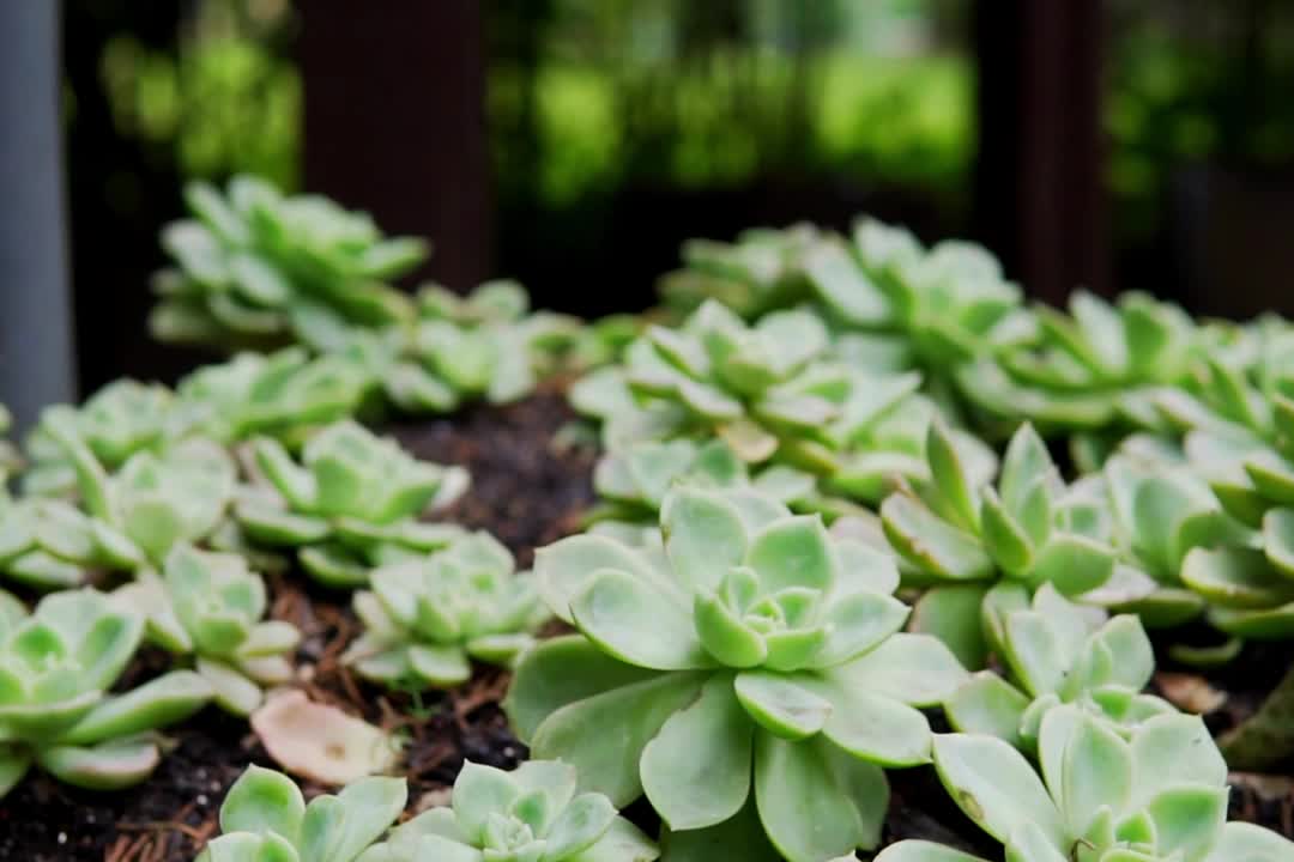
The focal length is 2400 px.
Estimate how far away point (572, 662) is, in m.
0.553
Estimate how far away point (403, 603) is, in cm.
60.8
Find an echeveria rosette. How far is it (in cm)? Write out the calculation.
Location: (732, 678)
Endpoints: (538, 644), (929, 734)
Apparent size = √((929 − 538)² + (734 − 644)²) = 401 px
Real size ≈ 8.8 cm
Depth = focal length × real size / apparent size = 2400 × 8.8 / 401 = 52.7 cm
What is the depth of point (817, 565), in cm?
53.5
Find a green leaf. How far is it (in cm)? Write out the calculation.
Location: (600, 740)
Endpoints: (538, 758), (705, 677)
Apparent size = √((705 − 538)² + (758 − 677)²) = 186 px
Real size ≈ 4.1 cm
Depth = focal length × real size / apparent size = 2400 × 4.1 / 186 = 52.9 cm
